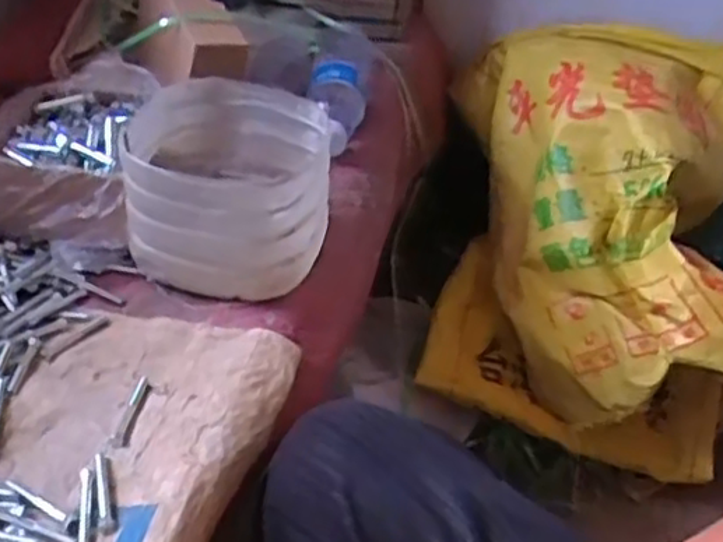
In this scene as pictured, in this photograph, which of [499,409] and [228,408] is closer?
[228,408]

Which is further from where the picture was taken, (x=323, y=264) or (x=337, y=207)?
(x=337, y=207)

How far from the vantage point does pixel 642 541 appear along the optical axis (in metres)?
0.987

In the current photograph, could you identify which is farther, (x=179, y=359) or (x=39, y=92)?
(x=39, y=92)

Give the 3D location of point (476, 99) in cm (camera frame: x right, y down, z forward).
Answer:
(15.2, -22.7, 109.4)

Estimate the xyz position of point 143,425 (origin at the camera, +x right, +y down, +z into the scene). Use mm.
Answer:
(-148, 105, 552)

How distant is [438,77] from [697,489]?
1.993 ft

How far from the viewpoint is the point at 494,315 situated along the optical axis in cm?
102.4

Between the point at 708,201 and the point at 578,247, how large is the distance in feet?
0.623

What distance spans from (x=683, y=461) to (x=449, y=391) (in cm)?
29.8

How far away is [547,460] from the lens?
1.005 m

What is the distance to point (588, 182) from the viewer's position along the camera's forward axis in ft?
3.066

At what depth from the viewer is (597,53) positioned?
1027mm

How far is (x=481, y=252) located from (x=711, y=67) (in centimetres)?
35.5

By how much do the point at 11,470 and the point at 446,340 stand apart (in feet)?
1.931

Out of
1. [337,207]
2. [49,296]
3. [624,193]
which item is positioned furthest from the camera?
[624,193]

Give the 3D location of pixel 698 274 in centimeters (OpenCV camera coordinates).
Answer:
(34.6, 0.4, 85.2)

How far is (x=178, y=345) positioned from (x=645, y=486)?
2.158ft

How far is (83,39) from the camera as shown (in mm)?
910

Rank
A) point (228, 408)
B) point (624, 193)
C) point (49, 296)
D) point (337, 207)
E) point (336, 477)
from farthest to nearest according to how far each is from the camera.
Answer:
point (624, 193)
point (337, 207)
point (49, 296)
point (228, 408)
point (336, 477)

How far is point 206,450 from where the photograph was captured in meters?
0.528

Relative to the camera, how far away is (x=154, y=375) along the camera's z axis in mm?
584

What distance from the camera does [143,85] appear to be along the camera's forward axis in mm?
762
